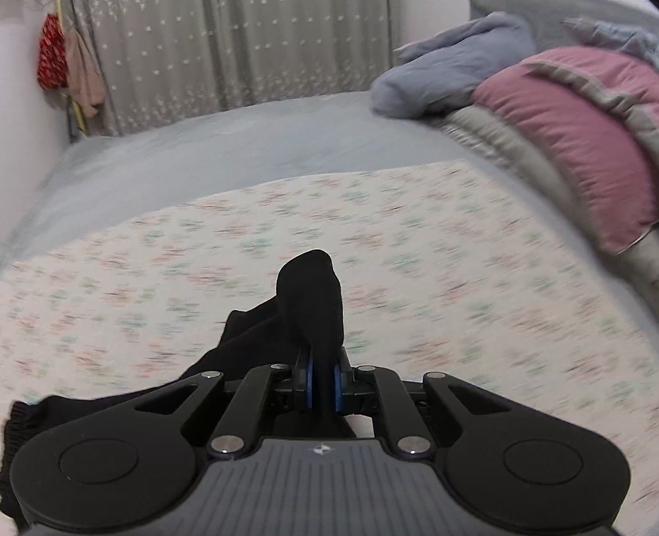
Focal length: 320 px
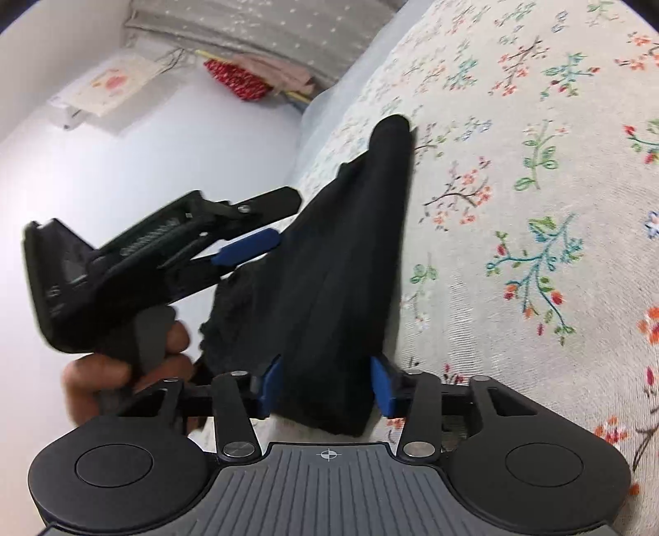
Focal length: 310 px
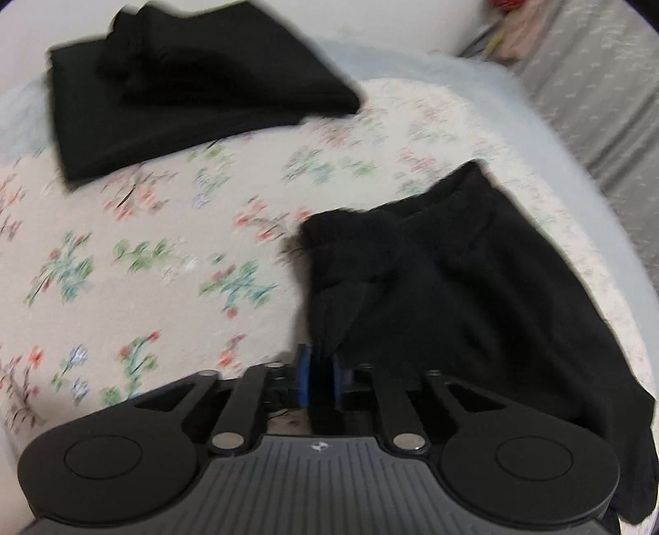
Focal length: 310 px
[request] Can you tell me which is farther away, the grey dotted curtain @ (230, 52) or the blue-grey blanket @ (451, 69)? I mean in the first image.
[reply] The grey dotted curtain
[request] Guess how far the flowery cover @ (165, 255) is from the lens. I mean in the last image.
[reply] Approx. 0.167m
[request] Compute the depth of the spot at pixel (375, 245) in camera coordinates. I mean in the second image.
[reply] Approx. 0.187m
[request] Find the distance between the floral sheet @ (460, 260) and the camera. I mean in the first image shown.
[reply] Approx. 0.410m
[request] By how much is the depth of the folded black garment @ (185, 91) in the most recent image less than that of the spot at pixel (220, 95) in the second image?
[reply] 1.865m
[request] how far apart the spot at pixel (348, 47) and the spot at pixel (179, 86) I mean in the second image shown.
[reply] Approx. 1.378m
